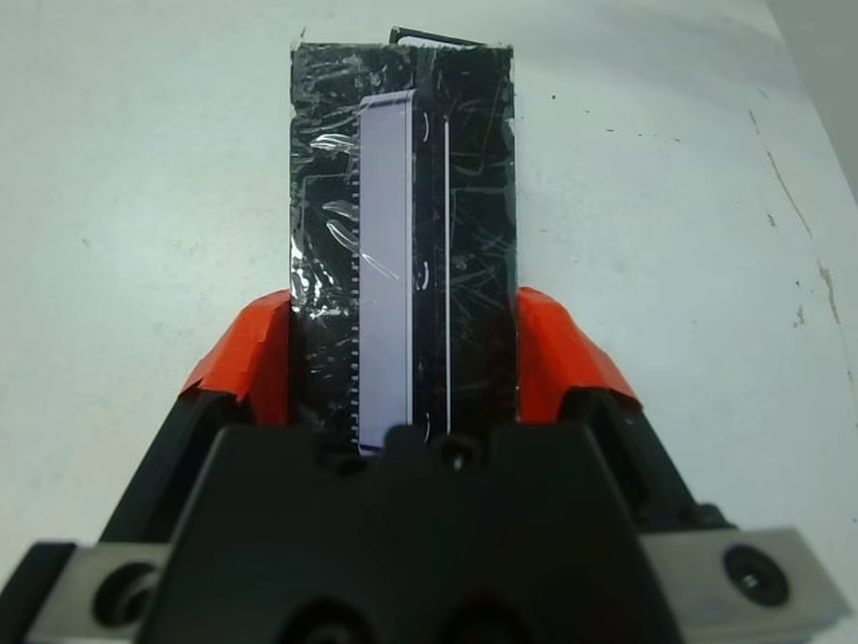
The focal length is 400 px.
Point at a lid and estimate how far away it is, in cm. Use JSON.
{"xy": [401, 200], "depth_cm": 11.2}
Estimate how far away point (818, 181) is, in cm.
20.4
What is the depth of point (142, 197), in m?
0.143
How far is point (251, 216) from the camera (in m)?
0.147
